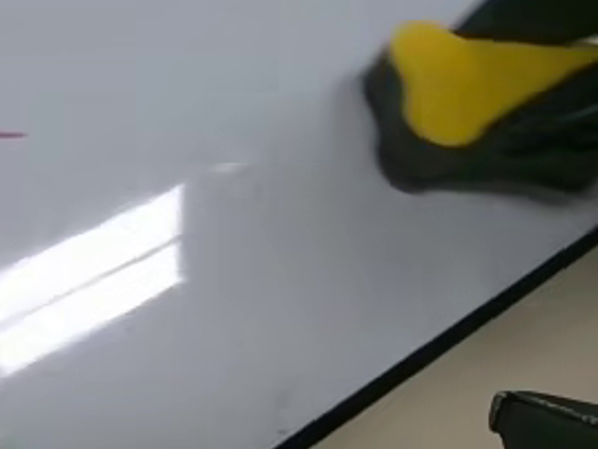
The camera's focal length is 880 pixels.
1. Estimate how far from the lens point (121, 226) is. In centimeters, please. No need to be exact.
19
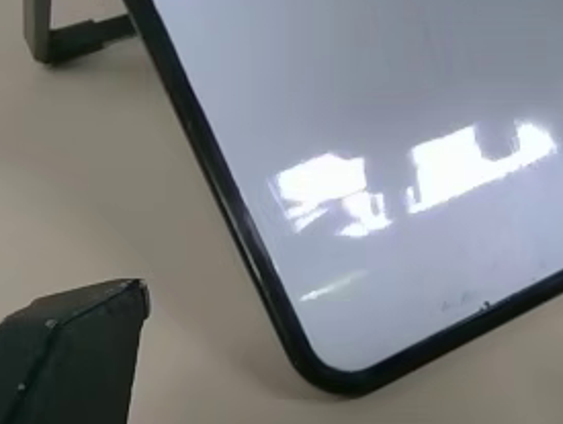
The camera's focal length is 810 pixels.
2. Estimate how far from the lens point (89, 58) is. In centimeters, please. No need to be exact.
26
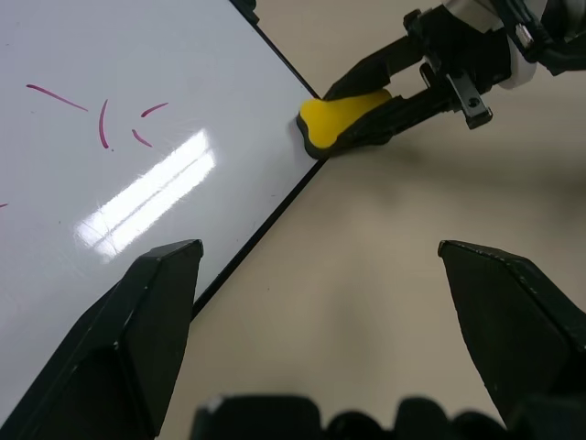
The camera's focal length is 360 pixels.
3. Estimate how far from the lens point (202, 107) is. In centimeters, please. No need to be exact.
21
